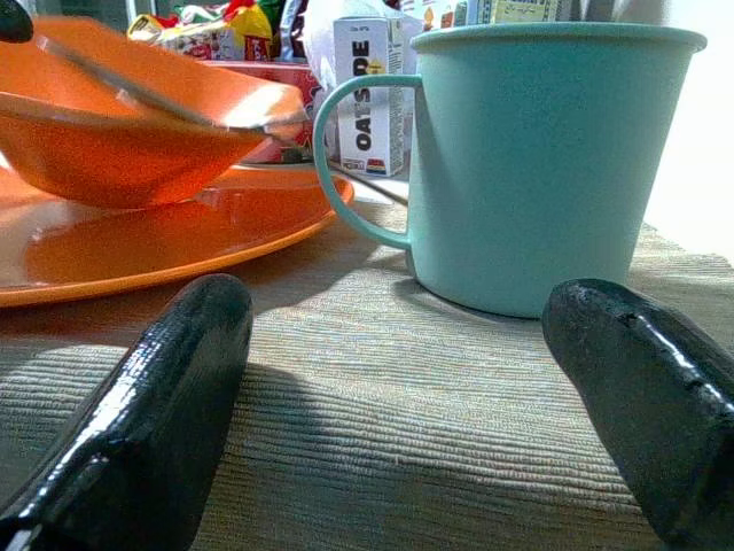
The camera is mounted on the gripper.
Out of the spot at x=237, y=349 and the mug located at x=539, y=162, which one is the farther away?
[1] the spot at x=237, y=349 [2] the mug located at x=539, y=162
2
Out of the spot at x=351, y=168 and the spot at x=426, y=248, which one is the farther away?
[1] the spot at x=351, y=168 [2] the spot at x=426, y=248
1
Out of the spot at x=235, y=59 and the spot at x=649, y=424, which one is the farther away?
[1] the spot at x=649, y=424 [2] the spot at x=235, y=59
2
Out of the spot at x=196, y=54 and the spot at x=504, y=521, which one is the farther away?
[1] the spot at x=196, y=54 [2] the spot at x=504, y=521
1
